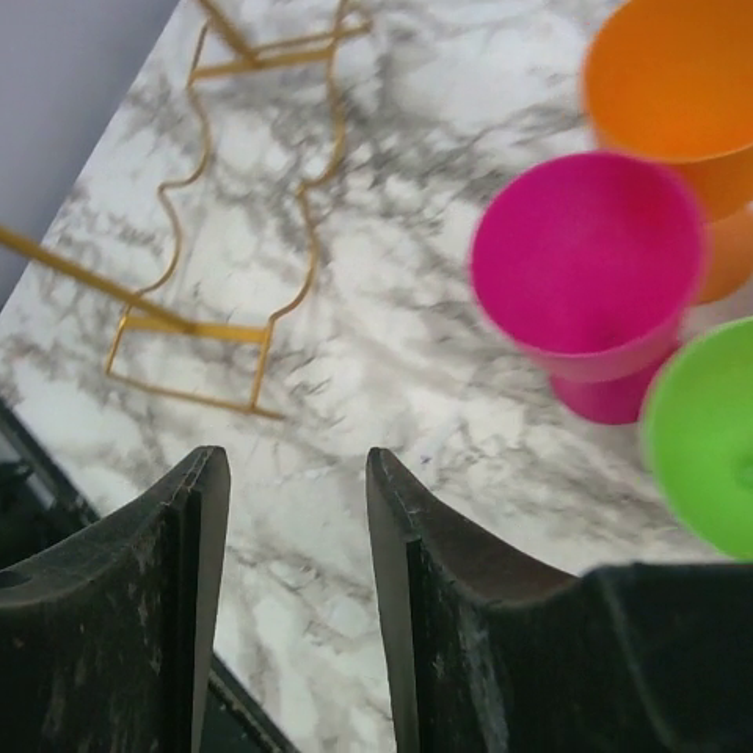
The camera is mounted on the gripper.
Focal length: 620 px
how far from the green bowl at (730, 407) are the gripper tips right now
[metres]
about 0.208 metres
